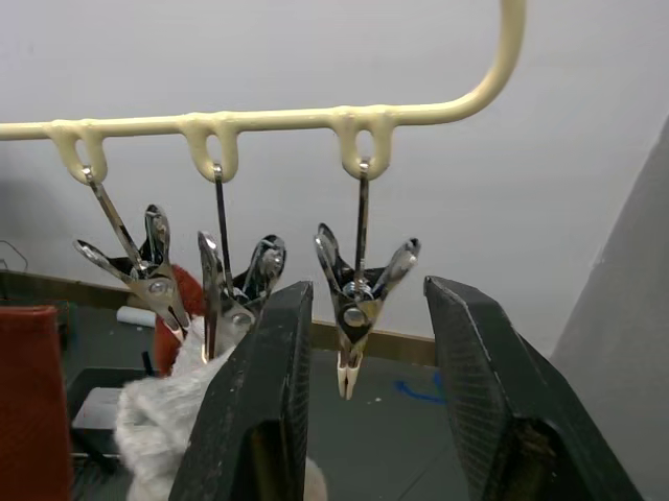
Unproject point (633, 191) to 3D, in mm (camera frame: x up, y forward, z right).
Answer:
(108, 772, 572)

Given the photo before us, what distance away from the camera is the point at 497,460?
0.064 m

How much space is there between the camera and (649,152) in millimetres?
761

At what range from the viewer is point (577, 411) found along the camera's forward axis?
6.2 cm

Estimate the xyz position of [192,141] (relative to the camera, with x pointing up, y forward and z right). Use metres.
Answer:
(0.040, 0.153, -0.053)

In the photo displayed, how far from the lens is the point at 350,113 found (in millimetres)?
117

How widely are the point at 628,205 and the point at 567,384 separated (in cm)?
90.0

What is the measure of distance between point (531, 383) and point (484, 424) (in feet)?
0.035

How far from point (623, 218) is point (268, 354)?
0.931 metres

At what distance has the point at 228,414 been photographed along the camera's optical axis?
62 mm

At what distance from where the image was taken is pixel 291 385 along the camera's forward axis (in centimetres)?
6.7

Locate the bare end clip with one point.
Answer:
[355, 304]

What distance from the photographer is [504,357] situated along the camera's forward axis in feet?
0.224

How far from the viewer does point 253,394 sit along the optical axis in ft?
0.211
